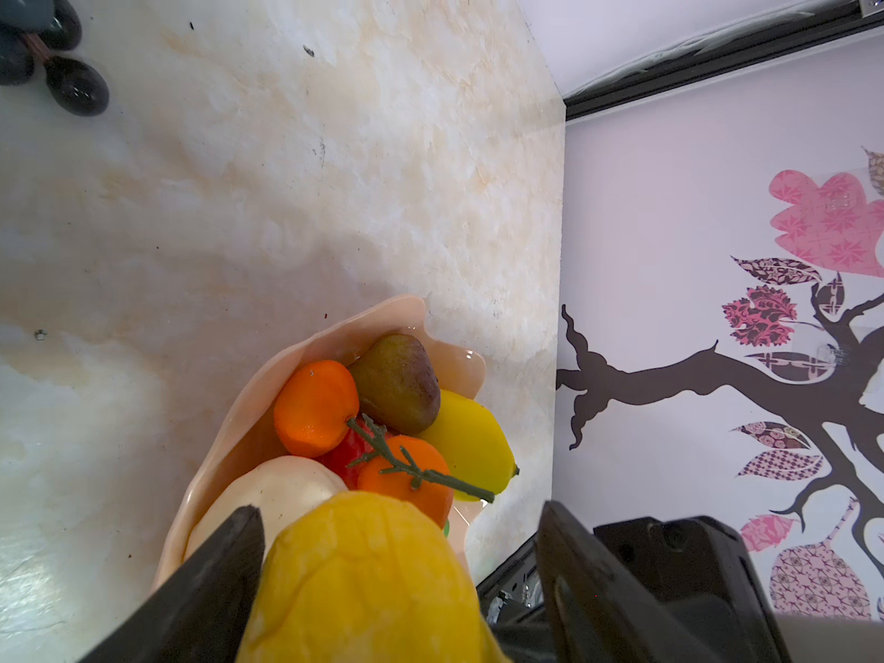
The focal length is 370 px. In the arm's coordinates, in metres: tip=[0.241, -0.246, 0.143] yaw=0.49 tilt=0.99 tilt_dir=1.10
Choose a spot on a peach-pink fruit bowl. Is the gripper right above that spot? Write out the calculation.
Peach-pink fruit bowl: at (229, 437)
Spot straight below the gripper: (228, 461)
Gap right in the picture ≈ -0.003 m
Gap up in the picture ≈ 0.009 m
Picture right, in the arm's axes = (cos(yaw), sin(yaw)) = (cos(0.49), sin(0.49)) = (0.882, 0.471)
Picture up, in the arm's axes = (-sin(yaw), cos(yaw)) = (-0.471, 0.882)
Move = gap right · picture right + gap up · picture up = -0.003 · (0.882, 0.471) + 0.009 · (-0.471, 0.882) = (-0.007, 0.007) m
Goal = tip + move = (0.241, -0.246) + (-0.007, 0.007) = (0.234, -0.239) m
Distance to move = √((-0.007)² + 0.007²) = 0.010 m
Lined up (within 0.02 m)? 0.010 < 0.02, so yes
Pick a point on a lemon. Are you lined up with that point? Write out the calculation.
Lemon: at (474, 443)
Spot straight below the gripper: (228, 461)
Gap right in the picture ≈ 0.129 m
Gap up in the picture ≈ -0.015 m (measured in the arm's xy plane; from this camera angle, the point appears above the landing spot)
Picture right, in the arm's axes = (cos(yaw), sin(yaw)) = (cos(0.49), sin(0.49)) = (0.882, 0.471)
Picture up, in the arm's axes = (-sin(yaw), cos(yaw)) = (-0.471, 0.882)
Move = gap right · picture right + gap up · picture up = 0.129 · (0.882, 0.471) + (-0.015) · (-0.471, 0.882) = (0.121, 0.048) m
Goal = tip + move = (0.241, -0.246) + (0.121, 0.048) = (0.362, -0.198) m
Distance to move = √(0.121² + 0.048²) = 0.130 m
Lined up (within 0.02 m)? 0.130 ≥ 0.02, so no
